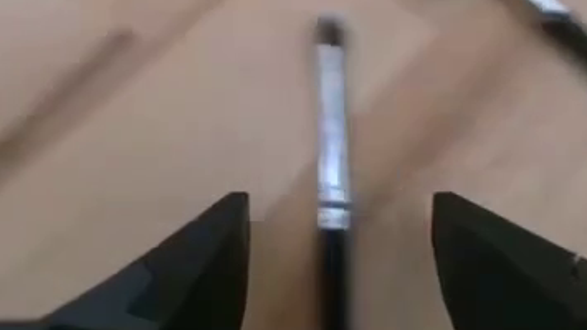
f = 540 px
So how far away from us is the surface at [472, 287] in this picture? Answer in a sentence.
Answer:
I'd say 8.9 cm.
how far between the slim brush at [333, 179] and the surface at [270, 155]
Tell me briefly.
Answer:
Approximately 1.4 cm.
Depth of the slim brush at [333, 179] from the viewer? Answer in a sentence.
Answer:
It's roughly 11.6 cm from the lens.
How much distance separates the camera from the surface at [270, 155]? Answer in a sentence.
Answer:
Its depth is about 11.7 cm.
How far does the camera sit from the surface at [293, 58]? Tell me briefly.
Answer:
12.2 cm or so.
